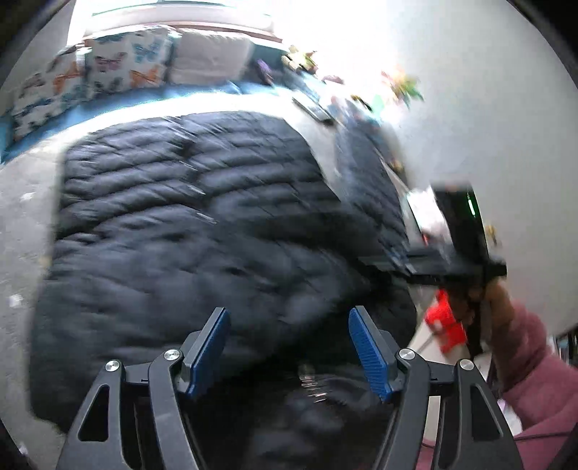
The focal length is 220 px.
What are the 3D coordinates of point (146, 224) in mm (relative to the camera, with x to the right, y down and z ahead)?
(-157, -27, 214)

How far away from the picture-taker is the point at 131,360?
0.12m

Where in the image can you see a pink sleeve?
[524, 362]

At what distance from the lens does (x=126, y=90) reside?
3.594ft

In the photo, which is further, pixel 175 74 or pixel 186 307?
pixel 175 74

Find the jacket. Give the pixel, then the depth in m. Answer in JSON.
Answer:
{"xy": [188, 224], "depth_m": 0.236}

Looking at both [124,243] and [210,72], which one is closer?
[124,243]

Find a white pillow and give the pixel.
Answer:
(210, 58)

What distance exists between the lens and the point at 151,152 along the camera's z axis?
0.27m

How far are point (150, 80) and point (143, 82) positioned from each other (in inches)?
2.26

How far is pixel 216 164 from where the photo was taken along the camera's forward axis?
0.31m

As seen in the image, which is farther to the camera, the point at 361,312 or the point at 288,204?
the point at 288,204

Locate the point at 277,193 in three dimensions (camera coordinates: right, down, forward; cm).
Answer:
(-1.5, -8.0, 31.8)

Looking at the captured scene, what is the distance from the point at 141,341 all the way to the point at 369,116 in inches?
70.07

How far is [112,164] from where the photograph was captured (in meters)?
0.23

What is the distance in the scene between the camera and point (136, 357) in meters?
0.12

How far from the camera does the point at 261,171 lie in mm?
331

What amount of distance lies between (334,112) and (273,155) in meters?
1.29

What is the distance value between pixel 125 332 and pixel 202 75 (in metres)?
2.11

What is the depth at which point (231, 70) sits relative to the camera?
1509mm
